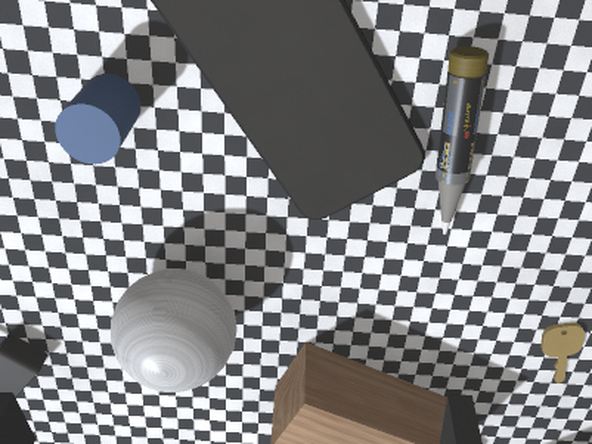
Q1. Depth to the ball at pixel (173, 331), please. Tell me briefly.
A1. Its depth is about 0.319 metres.

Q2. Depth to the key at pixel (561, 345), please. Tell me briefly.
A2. Its depth is about 0.393 metres.

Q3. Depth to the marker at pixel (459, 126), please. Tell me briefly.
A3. Its depth is about 0.303 metres.

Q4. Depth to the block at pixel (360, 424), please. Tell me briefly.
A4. Its depth is about 0.364 metres.

